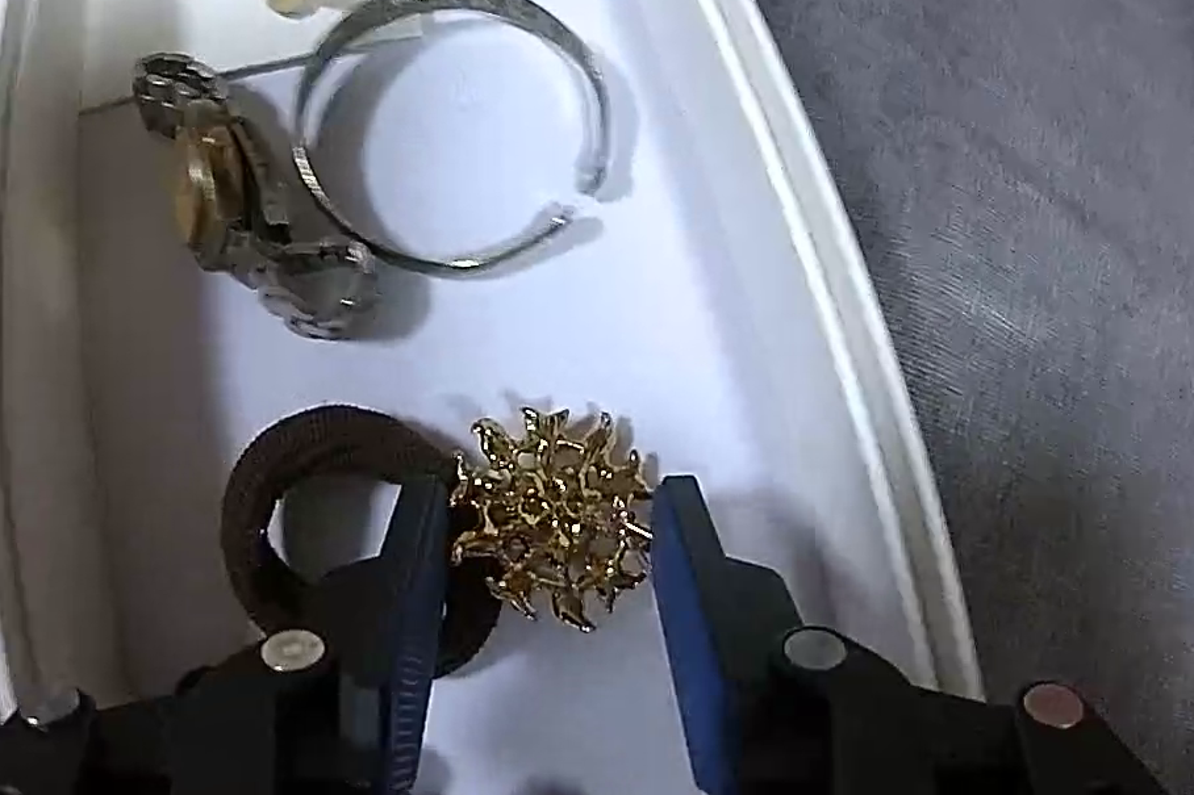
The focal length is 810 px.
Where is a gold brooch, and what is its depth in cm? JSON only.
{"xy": [550, 523], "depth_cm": 12.5}
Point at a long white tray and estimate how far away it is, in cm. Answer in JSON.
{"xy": [819, 234], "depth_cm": 12.0}
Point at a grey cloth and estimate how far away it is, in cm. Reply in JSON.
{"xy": [1135, 247], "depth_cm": 17.4}
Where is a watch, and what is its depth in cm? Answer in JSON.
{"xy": [241, 208], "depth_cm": 13.2}
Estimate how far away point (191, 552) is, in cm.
12.3
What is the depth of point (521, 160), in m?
0.15
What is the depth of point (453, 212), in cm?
14.9
